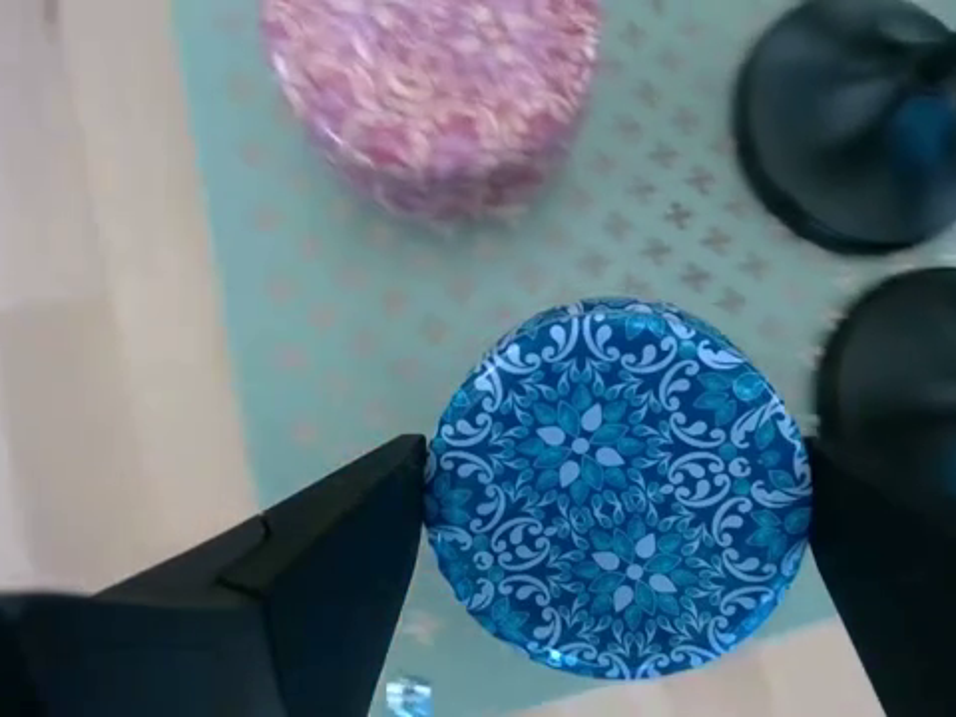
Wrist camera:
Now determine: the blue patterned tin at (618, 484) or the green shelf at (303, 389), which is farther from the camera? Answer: The green shelf is the farther one.
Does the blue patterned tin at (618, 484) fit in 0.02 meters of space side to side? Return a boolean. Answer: False
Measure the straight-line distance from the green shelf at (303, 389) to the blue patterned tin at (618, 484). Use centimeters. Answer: Close to 7.9 centimeters.
